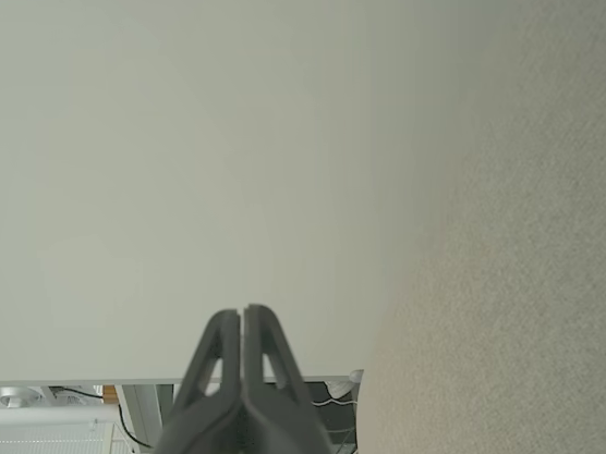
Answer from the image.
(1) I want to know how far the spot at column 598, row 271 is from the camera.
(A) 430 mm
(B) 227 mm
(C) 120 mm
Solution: B
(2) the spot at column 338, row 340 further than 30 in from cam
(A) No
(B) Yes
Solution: B
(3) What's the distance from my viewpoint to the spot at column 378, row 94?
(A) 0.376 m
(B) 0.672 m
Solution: B
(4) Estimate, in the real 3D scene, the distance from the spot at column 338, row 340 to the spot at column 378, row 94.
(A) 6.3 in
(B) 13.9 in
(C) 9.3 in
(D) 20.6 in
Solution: D
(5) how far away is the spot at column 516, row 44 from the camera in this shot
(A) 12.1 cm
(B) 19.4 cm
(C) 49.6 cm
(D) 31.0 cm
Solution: D
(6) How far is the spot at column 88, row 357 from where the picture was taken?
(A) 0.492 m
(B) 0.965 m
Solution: B
